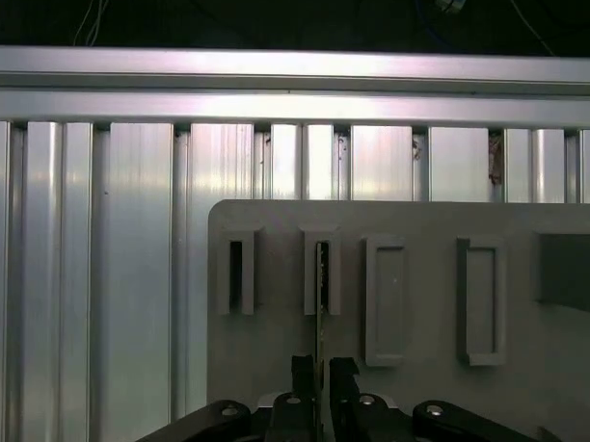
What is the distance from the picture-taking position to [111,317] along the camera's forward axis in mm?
186

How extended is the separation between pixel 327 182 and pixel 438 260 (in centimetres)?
6.6

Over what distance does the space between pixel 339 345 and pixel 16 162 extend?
18.3cm

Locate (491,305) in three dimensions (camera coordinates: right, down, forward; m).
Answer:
(0.091, 0.039, 0.174)

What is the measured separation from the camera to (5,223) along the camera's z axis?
7.29 inches

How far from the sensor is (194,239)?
0.189 m

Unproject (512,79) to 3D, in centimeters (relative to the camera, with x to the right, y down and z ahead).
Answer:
(11.2, -7.3, 19.5)

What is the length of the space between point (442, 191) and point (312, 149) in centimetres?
6.8

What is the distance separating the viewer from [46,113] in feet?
0.616

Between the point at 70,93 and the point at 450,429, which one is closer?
the point at 450,429

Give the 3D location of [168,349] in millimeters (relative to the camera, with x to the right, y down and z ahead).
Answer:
(-62, 63, 186)

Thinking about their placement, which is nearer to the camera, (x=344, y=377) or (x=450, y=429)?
(x=450, y=429)

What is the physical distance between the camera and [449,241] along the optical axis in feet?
0.601

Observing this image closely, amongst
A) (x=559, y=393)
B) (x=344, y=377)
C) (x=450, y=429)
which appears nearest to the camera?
(x=450, y=429)

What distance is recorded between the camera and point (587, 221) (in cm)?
18.7

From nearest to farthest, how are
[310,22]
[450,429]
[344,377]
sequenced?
[450,429] → [344,377] → [310,22]

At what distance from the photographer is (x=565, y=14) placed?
1.062 meters

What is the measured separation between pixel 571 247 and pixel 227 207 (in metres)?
0.155

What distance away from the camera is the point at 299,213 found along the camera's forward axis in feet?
0.599

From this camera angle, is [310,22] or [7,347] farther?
[310,22]

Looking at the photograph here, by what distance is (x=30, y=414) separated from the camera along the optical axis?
0.601 feet

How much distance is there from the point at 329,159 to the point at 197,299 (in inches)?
3.76

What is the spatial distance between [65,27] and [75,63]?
3.527ft
